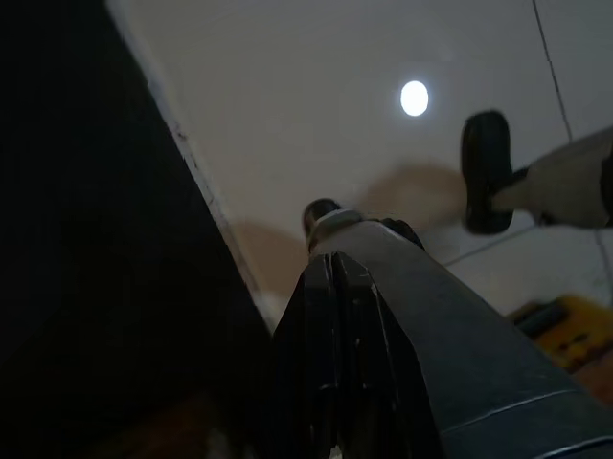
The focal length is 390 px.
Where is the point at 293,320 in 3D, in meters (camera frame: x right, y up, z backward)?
(-0.003, -0.019, -0.080)

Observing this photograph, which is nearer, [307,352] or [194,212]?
[307,352]

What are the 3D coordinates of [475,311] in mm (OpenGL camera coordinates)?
(48, -24, -112)

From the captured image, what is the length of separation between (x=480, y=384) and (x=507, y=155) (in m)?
0.594

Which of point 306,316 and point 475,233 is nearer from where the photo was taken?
point 306,316

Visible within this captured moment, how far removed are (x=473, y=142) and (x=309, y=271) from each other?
57.2 centimetres

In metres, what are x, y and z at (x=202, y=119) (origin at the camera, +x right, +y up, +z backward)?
(-0.150, 0.153, -0.544)

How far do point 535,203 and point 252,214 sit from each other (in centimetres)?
36.9

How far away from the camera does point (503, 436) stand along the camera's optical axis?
80mm

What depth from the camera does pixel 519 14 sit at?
579mm

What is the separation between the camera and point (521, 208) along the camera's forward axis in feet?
1.639

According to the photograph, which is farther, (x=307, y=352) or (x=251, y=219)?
(x=251, y=219)

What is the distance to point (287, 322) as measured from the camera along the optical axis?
8.0 centimetres

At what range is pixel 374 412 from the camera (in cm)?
6.5

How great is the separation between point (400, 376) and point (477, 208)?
0.591 meters

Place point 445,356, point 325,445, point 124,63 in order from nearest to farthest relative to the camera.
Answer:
point 325,445 → point 445,356 → point 124,63

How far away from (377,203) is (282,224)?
0.491ft

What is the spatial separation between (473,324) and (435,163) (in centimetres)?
52.8

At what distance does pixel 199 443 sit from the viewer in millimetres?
523

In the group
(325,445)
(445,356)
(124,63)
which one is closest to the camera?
(325,445)

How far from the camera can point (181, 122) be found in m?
0.540

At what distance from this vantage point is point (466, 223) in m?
0.616

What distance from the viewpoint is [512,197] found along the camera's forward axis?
0.513 meters
